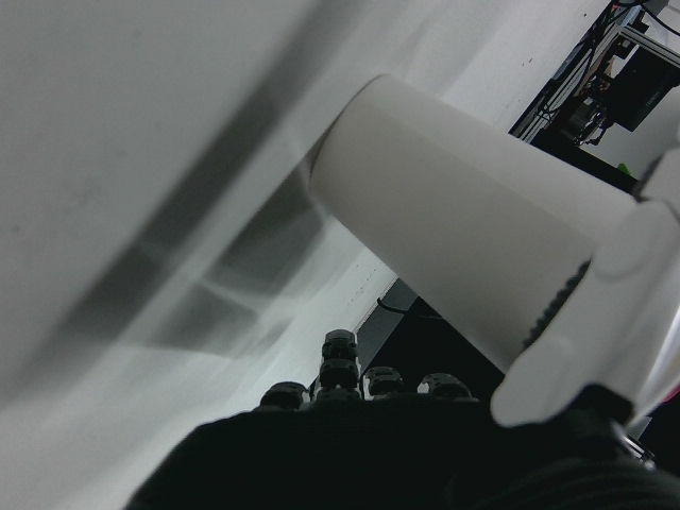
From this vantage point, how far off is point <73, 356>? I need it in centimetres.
It's 11.9 cm away.
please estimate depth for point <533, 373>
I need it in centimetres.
I'd say 8.0 cm.
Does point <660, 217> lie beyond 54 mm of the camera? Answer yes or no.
Yes.
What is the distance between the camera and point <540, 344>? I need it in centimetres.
It's roughly 8.0 cm from the lens.
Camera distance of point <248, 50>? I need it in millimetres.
Its depth is about 102 mm.
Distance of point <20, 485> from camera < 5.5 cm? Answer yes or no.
No.
